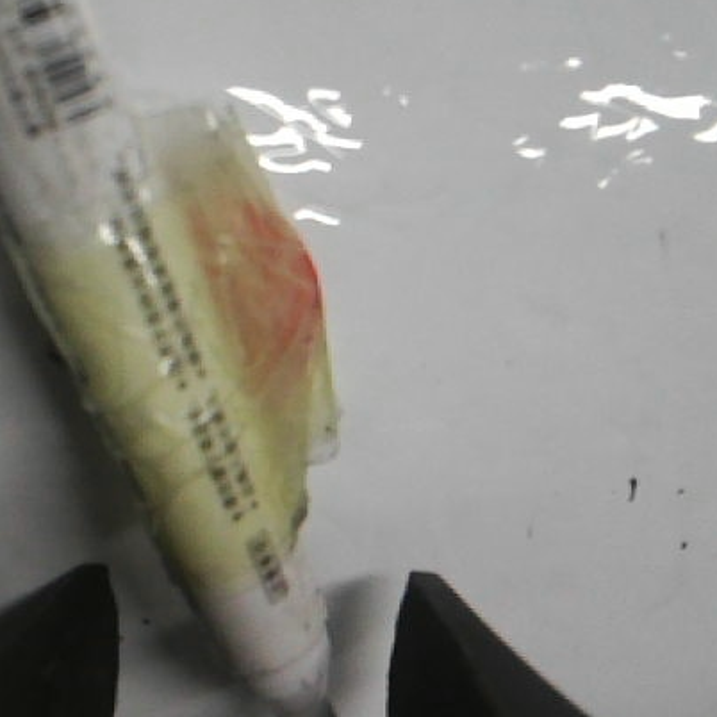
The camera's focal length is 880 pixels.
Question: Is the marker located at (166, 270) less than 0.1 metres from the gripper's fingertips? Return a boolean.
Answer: true

